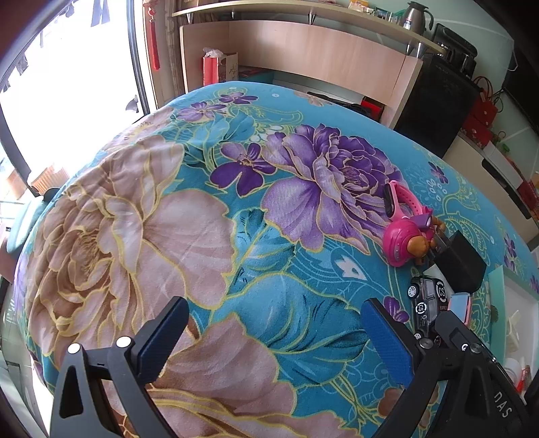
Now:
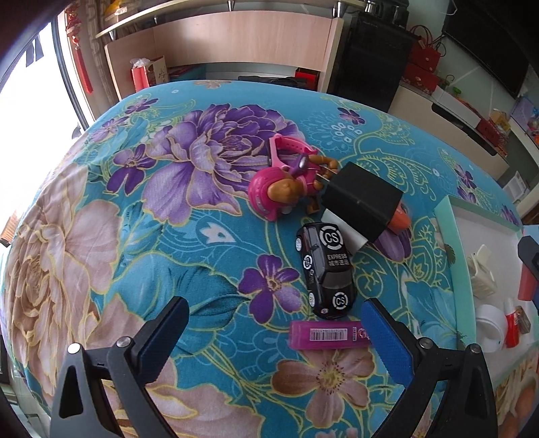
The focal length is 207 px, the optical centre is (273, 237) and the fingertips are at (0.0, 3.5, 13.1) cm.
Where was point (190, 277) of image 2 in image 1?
[326, 309]
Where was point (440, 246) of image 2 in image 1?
[488, 306]
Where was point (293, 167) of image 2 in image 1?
[417, 222]
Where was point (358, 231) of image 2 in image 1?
[452, 288]
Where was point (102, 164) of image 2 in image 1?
[206, 149]
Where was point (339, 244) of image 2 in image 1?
[445, 298]
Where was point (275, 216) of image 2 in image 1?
[402, 264]
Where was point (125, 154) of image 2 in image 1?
[235, 147]
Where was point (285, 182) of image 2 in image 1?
[422, 239]
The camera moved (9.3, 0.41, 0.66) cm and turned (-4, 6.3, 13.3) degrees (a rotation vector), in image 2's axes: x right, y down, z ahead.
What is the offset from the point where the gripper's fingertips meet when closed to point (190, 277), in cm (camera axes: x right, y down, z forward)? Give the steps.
Match in image 1: (326, 309)
Lens distortion: too large to triangulate
Estimated depth ≈ 14.0 cm
Right of the camera ≈ -6.0 cm
Down from the camera ≈ 2.9 cm
From the fingertips = (right, down, depth) - fingertips = (-6.0, 2.9, 14.0) - (0.0, 3.5, 13.1) = (-6.0, -0.6, 0.9) cm
Between the fingers? no
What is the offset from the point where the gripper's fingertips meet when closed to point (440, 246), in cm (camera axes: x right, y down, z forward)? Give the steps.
Match in image 1: (488, 306)
Lens distortion: too large to triangulate
Estimated depth ≈ 17.5 cm
Right of the camera ≈ 18.6 cm
Down from the camera ≈ 1.0 cm
From the fingertips = (right, down, depth) - fingertips = (18.6, 1.0, 17.5) - (0.0, 3.5, 13.1) = (18.6, -2.5, 4.4) cm
Between the fingers? no
